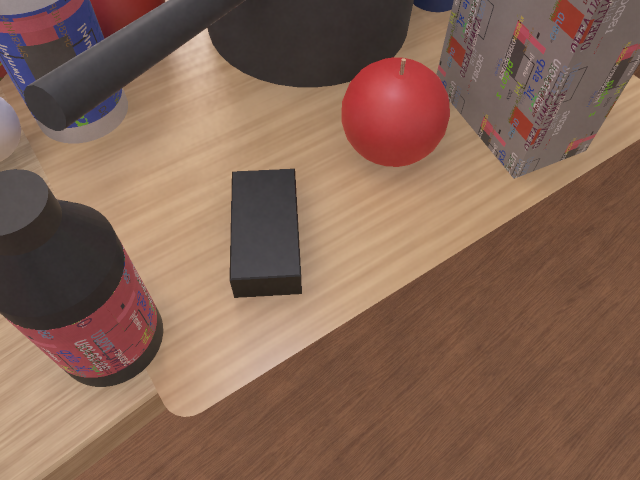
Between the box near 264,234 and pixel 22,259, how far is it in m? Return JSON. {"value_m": 0.134}
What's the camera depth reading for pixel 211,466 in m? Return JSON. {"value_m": 0.851}
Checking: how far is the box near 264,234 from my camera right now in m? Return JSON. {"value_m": 0.312}
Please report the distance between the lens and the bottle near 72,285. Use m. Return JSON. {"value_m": 0.215}
